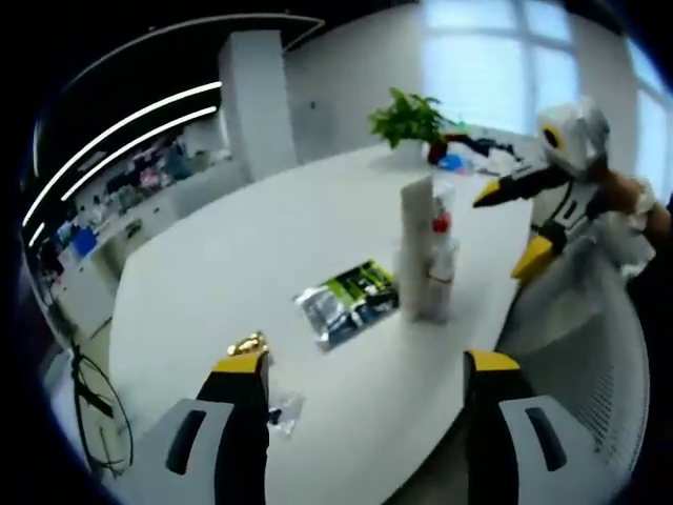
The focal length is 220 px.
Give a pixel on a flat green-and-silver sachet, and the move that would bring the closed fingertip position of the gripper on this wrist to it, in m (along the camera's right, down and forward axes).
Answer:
(351, 300), offset (-0.010, 0.011, 0.206)

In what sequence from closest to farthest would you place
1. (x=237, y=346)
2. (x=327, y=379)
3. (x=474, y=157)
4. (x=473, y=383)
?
(x=473, y=383), (x=327, y=379), (x=237, y=346), (x=474, y=157)

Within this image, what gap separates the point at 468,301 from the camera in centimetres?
30.7

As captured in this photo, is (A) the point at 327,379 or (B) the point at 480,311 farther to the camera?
(B) the point at 480,311

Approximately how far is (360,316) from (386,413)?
0.14 m

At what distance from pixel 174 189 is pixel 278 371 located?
1.20 meters

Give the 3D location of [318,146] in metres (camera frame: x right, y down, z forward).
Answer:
(-0.618, -1.659, 2.974)

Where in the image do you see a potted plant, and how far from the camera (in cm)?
(408, 121), 82.0 cm

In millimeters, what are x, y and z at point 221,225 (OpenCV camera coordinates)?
(-454, -109, 625)

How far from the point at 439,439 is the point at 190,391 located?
12.75 inches

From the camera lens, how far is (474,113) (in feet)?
5.21

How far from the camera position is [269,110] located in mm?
2104

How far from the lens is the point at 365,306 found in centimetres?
31.9

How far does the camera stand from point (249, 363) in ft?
0.29

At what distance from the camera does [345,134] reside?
8.569 feet

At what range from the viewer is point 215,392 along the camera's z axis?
6.3 centimetres

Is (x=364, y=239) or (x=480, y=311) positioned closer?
(x=480, y=311)

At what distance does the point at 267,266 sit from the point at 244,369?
1.206 ft

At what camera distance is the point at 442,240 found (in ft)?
0.78
